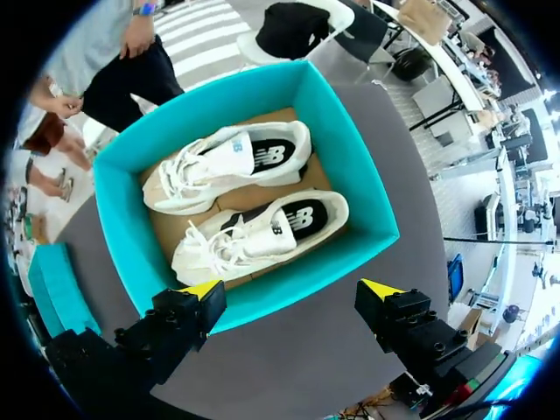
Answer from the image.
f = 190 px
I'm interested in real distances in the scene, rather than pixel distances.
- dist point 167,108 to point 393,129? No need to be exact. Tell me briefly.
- Around 498 millimeters.
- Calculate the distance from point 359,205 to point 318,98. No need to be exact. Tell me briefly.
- Close to 182 millimeters.
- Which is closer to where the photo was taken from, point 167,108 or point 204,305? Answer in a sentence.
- It's point 204,305.
